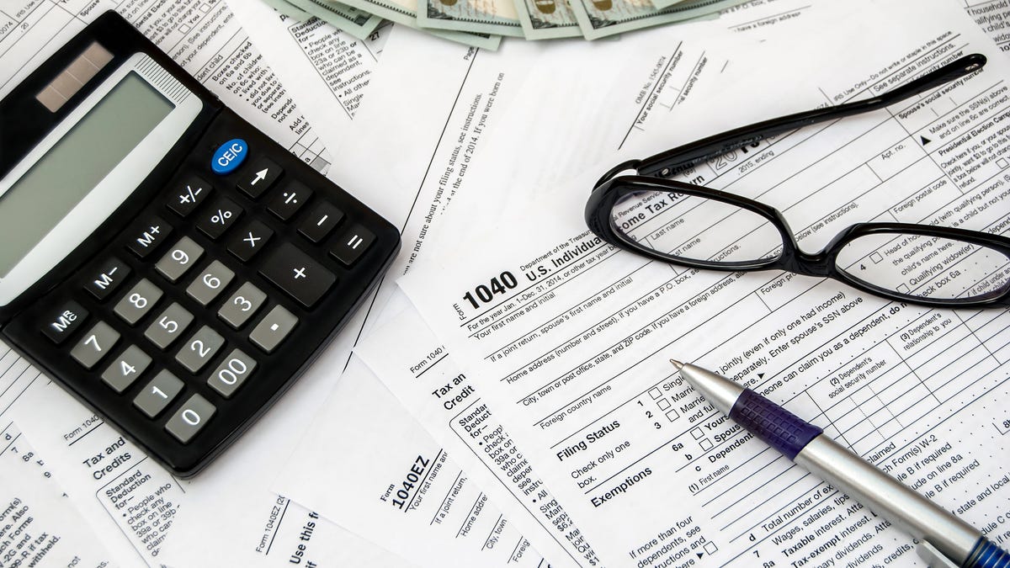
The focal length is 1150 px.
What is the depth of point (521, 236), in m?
0.37
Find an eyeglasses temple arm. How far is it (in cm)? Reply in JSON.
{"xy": [798, 120], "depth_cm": 36.9}
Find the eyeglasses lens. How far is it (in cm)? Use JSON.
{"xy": [695, 227], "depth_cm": 36.9}
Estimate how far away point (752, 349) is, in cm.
35.2
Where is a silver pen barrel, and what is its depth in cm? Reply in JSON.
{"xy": [890, 497], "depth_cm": 32.5}
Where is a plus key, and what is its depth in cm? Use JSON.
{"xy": [297, 274], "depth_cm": 34.2}
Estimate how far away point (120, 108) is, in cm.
35.4
